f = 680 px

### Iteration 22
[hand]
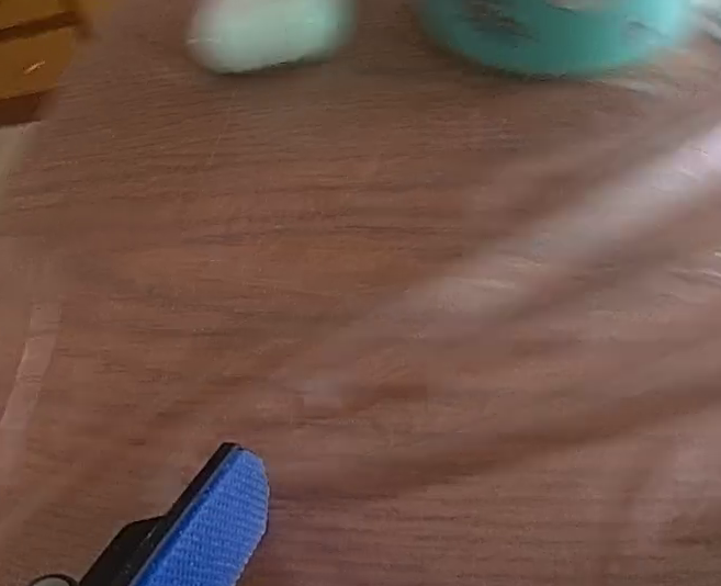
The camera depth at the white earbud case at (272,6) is 7.1 inches.
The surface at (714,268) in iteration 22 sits 4.9 inches from the camera.
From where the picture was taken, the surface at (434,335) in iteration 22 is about 5.2 inches away.

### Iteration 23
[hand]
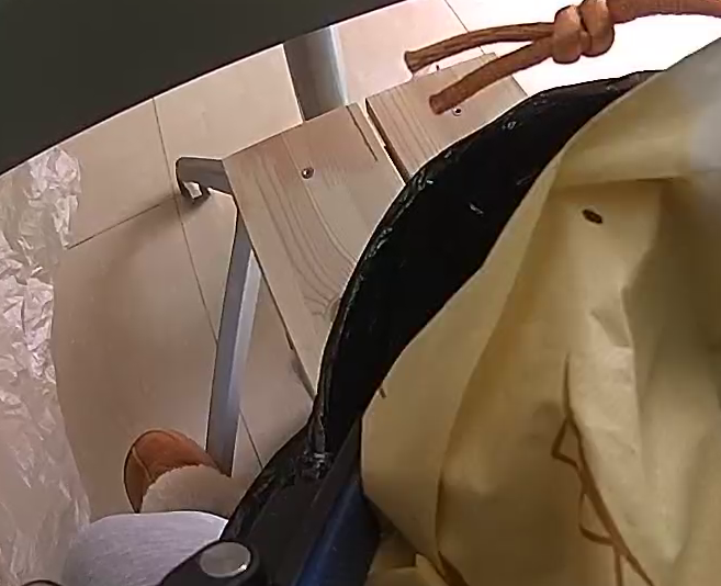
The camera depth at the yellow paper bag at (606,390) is 3.0 inches.
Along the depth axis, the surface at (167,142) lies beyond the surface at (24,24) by 40.6 inches.
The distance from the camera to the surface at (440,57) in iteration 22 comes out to 6.9 inches.
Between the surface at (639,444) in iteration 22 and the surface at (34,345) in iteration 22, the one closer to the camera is the surface at (639,444) in iteration 22.
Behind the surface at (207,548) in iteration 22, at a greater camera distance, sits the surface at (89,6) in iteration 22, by 44.3 inches.
